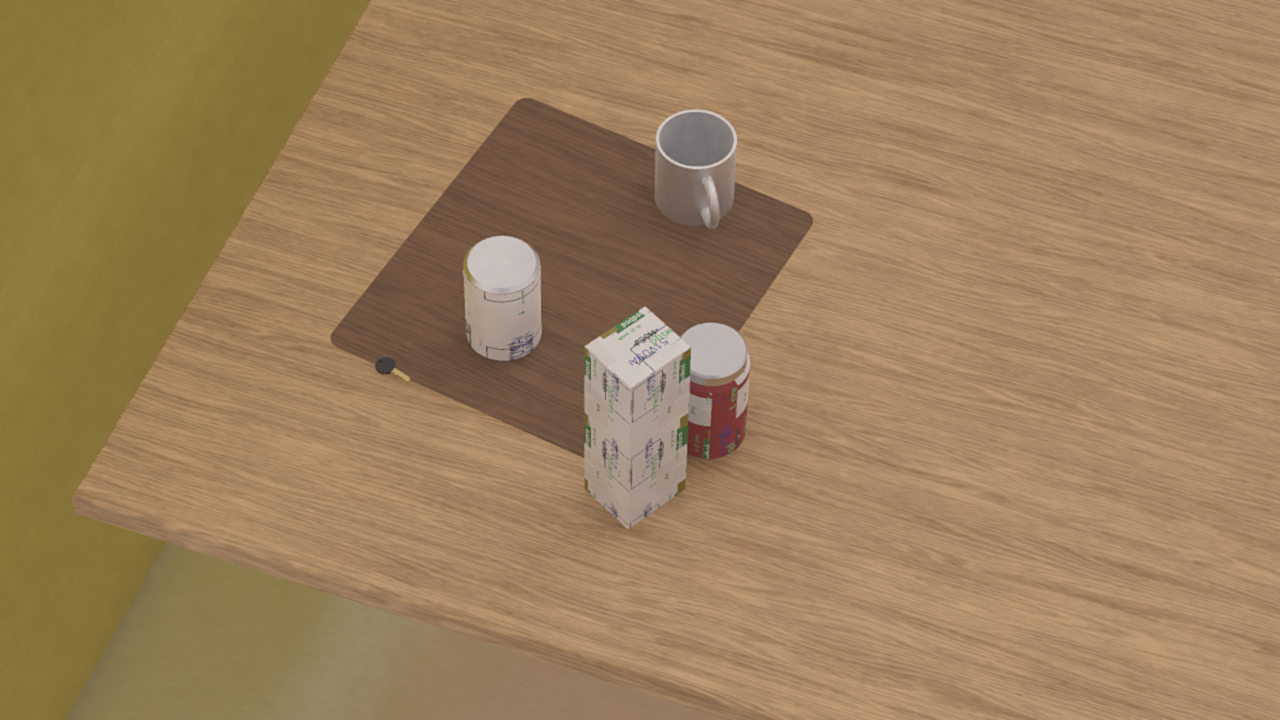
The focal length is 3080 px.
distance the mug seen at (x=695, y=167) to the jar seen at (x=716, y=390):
30 cm
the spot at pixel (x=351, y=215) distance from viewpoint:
315 cm
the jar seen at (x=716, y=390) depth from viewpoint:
287 cm
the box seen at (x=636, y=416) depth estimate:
277 cm
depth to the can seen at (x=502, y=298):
295 cm
